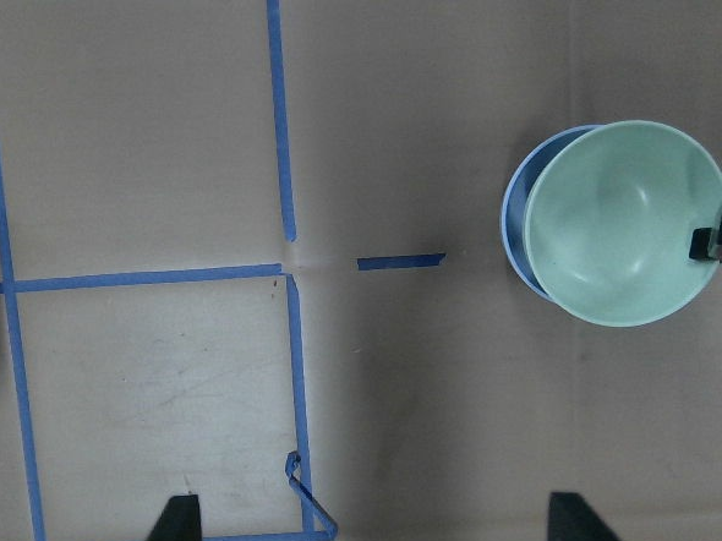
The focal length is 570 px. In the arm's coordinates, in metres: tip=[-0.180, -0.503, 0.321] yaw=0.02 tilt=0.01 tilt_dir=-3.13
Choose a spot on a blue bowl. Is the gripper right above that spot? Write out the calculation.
Blue bowl: pixel (514, 207)
Going straight down, the gripper lands at: (351, 323)
Gap right in the image ≈ 0.124 m
Gap up in the image ≈ 0.094 m
Image right, in the arm's axes = (cos(yaw), sin(yaw)) = (cos(0.02), sin(0.02)) = (1.000, 0.020)
Image up, in the arm's axes = (-sin(yaw), cos(yaw)) = (-0.020, 1.000)
Move = gap right * image right + gap up * image up = 0.124 * (1.000, 0.020) + 0.094 * (-0.020, 1.000) = (0.122, 0.096) m
New position = tip + move = (-0.180, -0.503) + (0.122, 0.096) = (-0.058, -0.407) m
Distance to move = sqrt(0.122^2 + 0.096^2) = 0.155 m
Lined up (within 0.02 m)? 0.155 >= 0.02, so no
